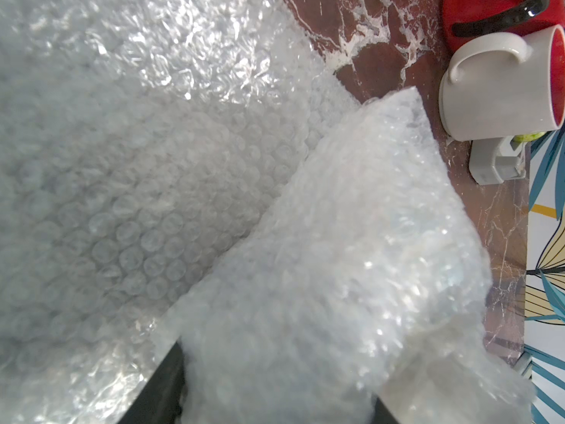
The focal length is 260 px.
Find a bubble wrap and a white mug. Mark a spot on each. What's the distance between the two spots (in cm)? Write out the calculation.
Bubble wrap: at (111, 108), depth ~ 10.9 cm
White mug: at (504, 88), depth ~ 23.2 cm
Offset in the image plane ~ 29.3 cm
Depth offset = 23.2 - 10.9 = 12.3 cm
Straight-line distance = sqrt(offset in the image plane**2 + depth offset**2) = sqrt(29.3**2 + 12.3**2) = 31.8 cm
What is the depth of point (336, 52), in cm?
18.9
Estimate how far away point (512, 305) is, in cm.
46.6
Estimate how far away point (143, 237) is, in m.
0.119
